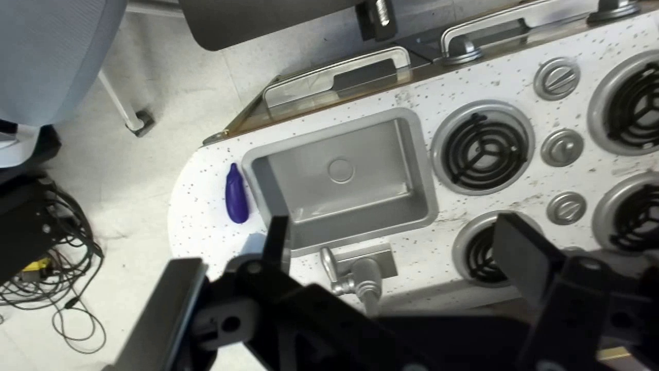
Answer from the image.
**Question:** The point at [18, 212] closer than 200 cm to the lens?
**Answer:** Yes.

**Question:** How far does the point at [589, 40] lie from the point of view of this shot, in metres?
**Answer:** About 0.444 m.

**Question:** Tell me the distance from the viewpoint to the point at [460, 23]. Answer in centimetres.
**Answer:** About 57.1 cm.

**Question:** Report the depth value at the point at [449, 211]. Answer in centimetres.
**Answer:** About 54.4 cm.

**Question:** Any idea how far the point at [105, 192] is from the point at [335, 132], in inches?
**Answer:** About 38.4 in.

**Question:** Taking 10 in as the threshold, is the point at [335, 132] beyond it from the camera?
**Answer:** Yes.

